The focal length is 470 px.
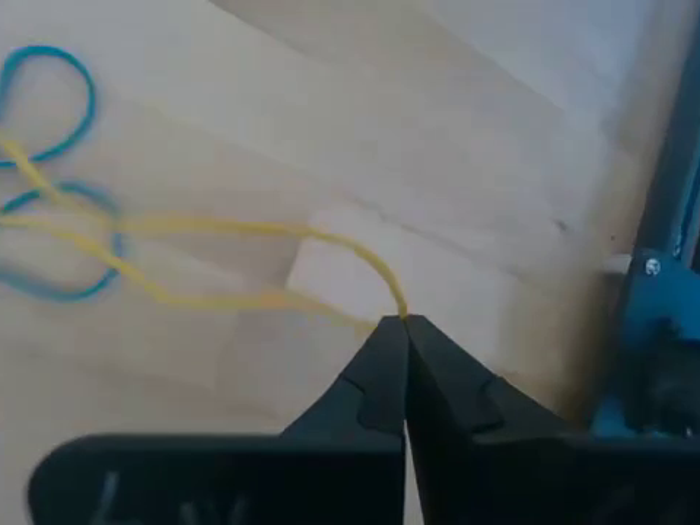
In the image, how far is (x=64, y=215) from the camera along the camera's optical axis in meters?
0.160

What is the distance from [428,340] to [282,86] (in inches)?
5.45

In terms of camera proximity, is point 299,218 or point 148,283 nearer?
point 148,283

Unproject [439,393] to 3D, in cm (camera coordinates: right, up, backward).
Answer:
(1.3, -1.9, -7.0)

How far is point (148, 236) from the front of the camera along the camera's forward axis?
0.560ft

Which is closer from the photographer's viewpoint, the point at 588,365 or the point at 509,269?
the point at 509,269

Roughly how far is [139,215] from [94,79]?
49 mm

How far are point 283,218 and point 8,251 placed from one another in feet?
0.308

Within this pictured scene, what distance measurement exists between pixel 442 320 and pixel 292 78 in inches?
4.92

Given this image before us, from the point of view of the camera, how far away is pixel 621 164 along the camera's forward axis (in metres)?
0.267

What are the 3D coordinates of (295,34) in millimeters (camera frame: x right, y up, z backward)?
(-22, 92, -191)

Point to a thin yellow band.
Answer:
(193, 244)

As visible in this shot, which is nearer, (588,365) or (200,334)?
(200,334)

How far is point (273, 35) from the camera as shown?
18.7 cm

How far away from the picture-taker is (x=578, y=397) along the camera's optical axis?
0.258 m

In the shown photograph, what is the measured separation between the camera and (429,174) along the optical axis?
8.53 inches

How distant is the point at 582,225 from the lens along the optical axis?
256 millimetres

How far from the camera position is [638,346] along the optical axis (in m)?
0.237
